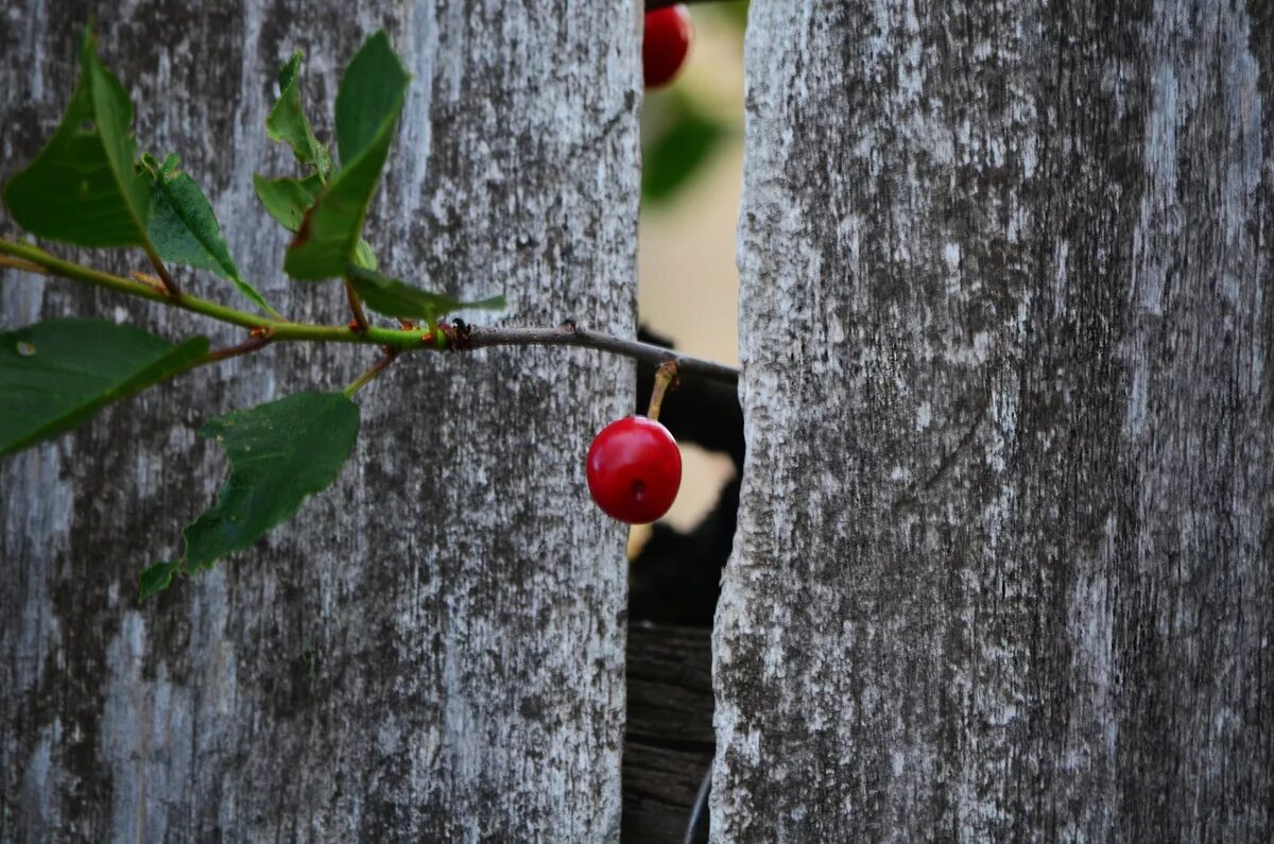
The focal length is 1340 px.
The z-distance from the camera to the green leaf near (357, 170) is 0.181 metres.
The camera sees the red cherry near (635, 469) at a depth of 0.238 metres.
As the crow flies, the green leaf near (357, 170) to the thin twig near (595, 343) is 0.066 metres.
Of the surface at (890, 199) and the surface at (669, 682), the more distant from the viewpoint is the surface at (669, 682).
